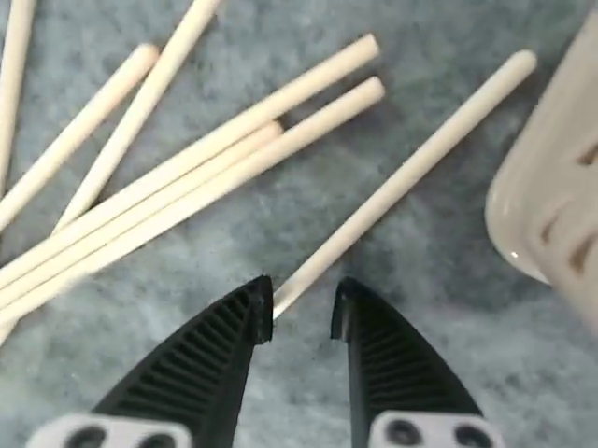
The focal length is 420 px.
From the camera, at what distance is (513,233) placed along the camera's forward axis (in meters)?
0.115

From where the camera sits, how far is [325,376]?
0.144m

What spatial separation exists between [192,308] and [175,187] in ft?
0.145

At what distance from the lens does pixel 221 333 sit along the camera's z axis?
105mm

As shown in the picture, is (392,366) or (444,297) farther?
(444,297)

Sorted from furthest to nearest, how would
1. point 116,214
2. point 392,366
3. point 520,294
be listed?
point 116,214
point 520,294
point 392,366

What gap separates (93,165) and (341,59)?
92 mm

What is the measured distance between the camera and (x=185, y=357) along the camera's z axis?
0.313 ft

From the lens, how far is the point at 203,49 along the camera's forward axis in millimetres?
129

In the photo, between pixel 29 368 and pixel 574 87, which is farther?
pixel 29 368

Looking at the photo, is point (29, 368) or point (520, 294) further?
point (29, 368)

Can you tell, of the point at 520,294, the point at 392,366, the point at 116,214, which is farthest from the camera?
the point at 116,214

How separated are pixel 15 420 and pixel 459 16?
0.240 m

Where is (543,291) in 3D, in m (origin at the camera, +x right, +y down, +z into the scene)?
(0.069, 0.019, 0.118)

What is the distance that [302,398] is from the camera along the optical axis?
5.84 inches

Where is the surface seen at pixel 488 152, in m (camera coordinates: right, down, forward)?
(0.052, -0.018, 0.114)

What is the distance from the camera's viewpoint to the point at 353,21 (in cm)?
11.6

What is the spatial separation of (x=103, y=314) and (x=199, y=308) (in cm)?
4.2

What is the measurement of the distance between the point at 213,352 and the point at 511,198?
0.086 metres

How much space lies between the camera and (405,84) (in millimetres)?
116

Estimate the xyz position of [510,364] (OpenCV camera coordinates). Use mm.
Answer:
(63, 42, 125)

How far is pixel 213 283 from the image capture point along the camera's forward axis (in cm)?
14.7
